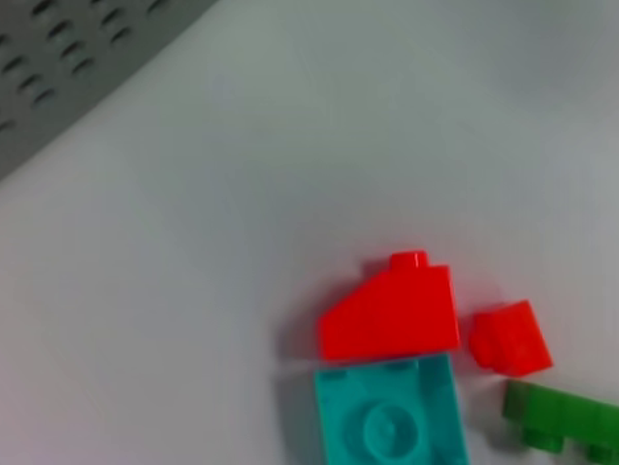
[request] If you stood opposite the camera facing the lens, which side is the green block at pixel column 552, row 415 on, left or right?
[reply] left
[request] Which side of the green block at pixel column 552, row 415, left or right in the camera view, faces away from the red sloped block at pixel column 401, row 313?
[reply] right
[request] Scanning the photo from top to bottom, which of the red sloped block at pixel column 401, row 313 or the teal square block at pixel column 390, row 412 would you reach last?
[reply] the teal square block
